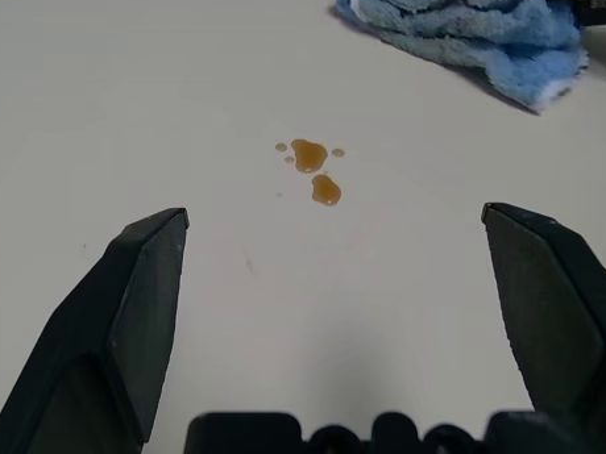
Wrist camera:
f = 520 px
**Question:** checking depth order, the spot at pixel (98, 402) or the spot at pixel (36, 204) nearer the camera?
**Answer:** The spot at pixel (98, 402)

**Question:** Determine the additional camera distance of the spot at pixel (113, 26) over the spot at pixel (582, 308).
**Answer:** 27.6 cm

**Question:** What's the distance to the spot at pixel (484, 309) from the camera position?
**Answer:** 23.2 cm

